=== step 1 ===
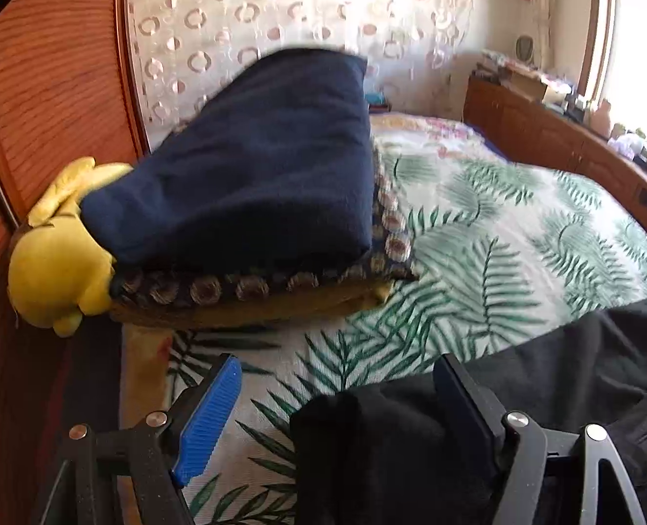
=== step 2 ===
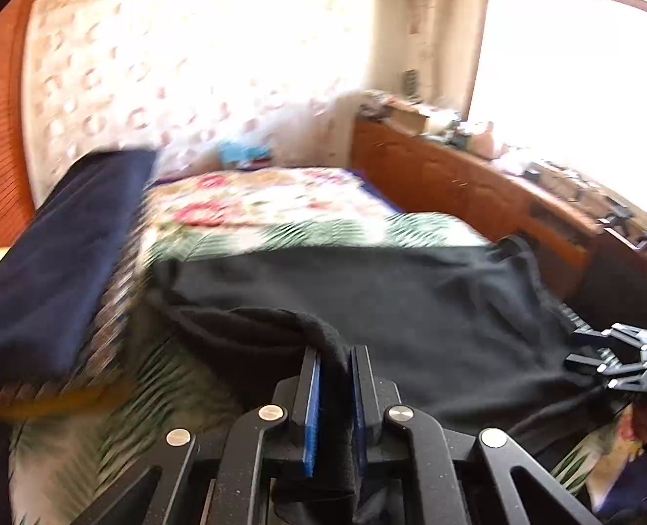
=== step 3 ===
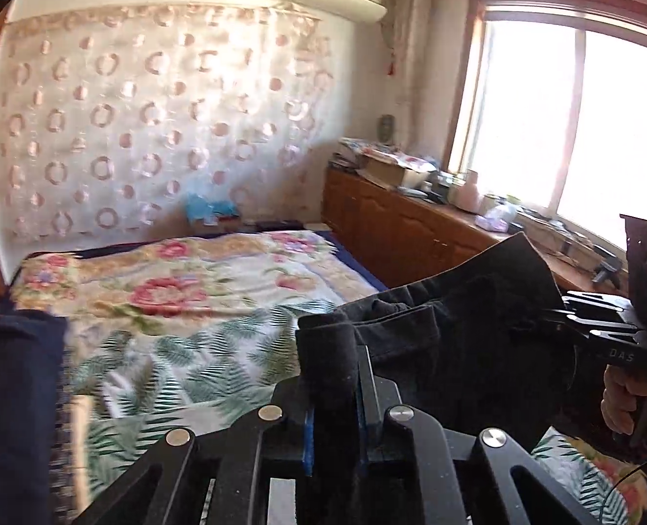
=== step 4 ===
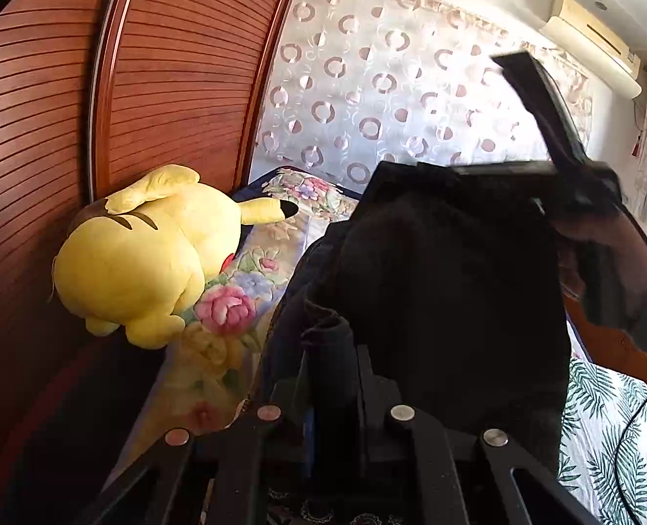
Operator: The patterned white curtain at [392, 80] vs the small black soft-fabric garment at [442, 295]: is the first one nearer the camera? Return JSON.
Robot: {"result": false}
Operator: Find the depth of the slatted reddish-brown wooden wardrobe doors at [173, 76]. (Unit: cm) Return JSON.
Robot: {"result_cm": 52}
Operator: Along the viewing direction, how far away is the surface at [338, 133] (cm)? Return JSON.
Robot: {"result_cm": 179}
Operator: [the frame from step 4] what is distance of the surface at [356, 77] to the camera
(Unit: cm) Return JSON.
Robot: {"result_cm": 160}
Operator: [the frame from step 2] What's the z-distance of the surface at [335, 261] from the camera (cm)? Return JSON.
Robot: {"result_cm": 35}
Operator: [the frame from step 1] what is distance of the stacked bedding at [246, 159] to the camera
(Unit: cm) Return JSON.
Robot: {"result_cm": 17}
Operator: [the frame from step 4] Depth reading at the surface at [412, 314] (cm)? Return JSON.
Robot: {"result_cm": 15}
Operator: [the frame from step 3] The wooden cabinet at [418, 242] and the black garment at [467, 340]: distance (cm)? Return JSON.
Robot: {"result_cm": 150}
